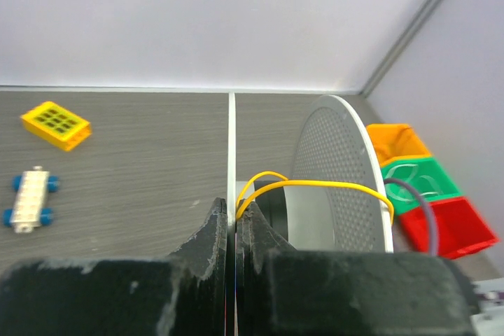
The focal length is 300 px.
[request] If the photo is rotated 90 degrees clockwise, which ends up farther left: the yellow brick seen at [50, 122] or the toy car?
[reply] The toy car.
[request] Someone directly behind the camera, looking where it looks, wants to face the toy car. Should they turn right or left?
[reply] Left.
